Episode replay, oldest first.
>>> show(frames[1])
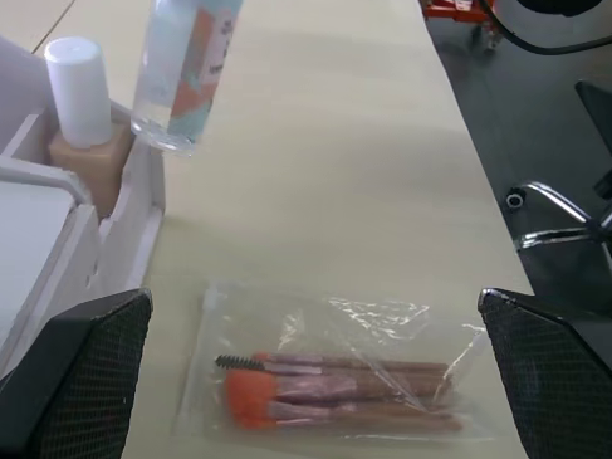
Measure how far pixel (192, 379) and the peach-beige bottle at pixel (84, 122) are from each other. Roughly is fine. 133 mm
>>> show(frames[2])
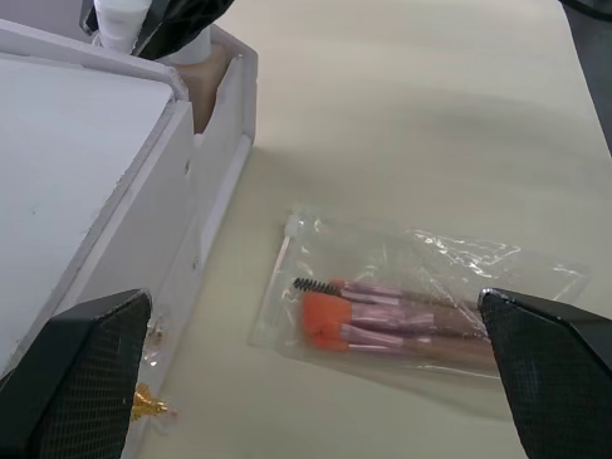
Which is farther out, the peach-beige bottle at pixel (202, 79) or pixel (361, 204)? pixel (361, 204)
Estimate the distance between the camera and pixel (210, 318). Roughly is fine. 242 mm
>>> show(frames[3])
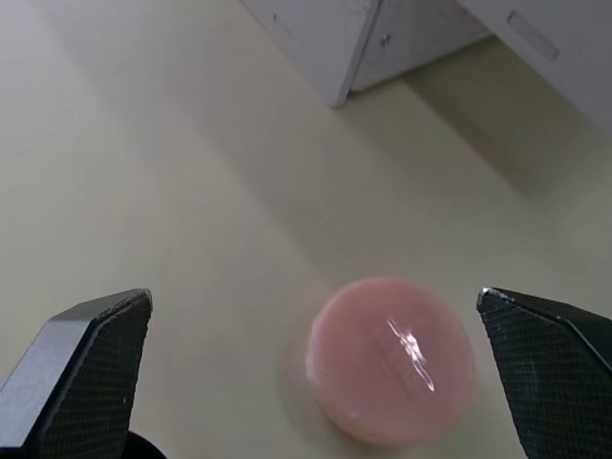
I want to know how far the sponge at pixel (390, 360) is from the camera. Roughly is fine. 165 mm
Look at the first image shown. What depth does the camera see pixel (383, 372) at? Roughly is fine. 255 mm
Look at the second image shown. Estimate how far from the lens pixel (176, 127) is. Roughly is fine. 161 mm
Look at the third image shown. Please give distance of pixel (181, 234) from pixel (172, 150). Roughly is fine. 39 mm
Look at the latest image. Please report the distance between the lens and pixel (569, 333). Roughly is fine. 76 mm
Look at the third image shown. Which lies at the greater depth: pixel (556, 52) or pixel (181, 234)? pixel (181, 234)
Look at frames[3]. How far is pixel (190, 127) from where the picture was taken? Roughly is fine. 206 mm
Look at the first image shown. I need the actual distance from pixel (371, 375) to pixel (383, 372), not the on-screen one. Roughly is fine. 7 mm
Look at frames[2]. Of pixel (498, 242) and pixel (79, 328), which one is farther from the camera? pixel (498, 242)
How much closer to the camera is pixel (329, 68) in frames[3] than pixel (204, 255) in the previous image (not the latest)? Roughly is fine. 47 mm
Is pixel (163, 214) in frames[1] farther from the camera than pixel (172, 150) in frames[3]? yes
